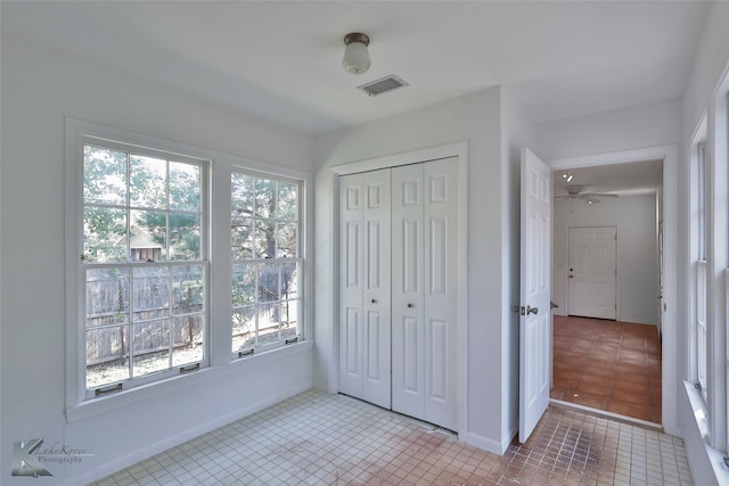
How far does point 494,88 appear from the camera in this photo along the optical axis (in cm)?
245

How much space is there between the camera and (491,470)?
2.22m

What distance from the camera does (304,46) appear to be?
1976mm

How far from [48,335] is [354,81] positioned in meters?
2.42

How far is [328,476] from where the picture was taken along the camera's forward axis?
2176mm

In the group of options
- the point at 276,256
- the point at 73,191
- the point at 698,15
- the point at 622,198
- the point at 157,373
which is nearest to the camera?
the point at 698,15

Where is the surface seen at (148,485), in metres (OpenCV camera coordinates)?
(-1.30, 1.46, 2.09)

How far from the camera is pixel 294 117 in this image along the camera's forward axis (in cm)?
310

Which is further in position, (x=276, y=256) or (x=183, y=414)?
(x=276, y=256)

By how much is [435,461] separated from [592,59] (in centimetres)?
273

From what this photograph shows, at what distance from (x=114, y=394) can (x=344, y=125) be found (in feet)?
8.94

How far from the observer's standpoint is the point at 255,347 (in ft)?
10.1

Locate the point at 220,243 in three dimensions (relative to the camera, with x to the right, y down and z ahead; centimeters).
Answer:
(-115, 0, 279)

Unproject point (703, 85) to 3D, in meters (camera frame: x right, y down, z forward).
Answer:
(1.78, -0.82, 1.83)

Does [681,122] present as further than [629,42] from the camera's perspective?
Yes

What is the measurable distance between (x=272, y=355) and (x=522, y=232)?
2341 millimetres

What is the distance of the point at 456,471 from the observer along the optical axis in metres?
2.21

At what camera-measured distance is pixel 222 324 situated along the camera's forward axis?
2801mm

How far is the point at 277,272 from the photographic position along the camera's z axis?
3.32 meters

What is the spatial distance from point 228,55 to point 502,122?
6.09 ft

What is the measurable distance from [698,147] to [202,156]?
3.44 m

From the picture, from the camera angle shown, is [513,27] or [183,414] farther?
[183,414]

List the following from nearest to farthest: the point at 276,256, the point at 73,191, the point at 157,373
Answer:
the point at 73,191 → the point at 157,373 → the point at 276,256
